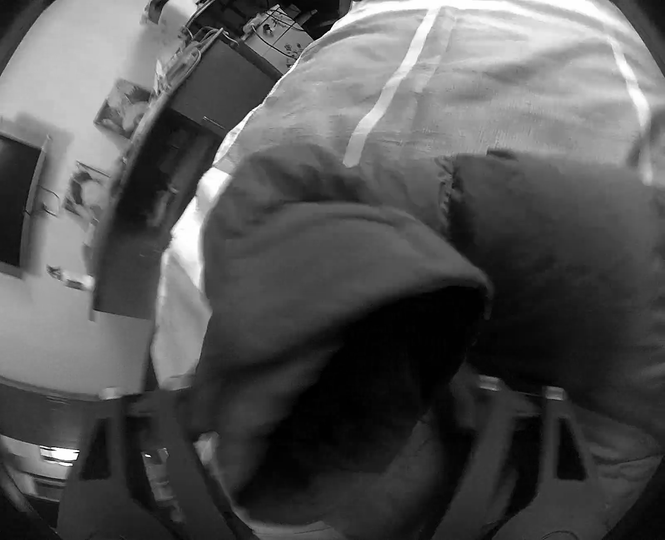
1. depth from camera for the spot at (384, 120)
0.187m
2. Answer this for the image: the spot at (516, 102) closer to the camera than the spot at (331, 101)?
Yes
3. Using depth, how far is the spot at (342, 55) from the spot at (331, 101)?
0.100m
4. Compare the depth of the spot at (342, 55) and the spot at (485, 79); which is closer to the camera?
The spot at (485, 79)
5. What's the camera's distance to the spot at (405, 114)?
0.177m
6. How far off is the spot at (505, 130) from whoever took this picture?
0.126m
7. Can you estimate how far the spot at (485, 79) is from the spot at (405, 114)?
0.079m
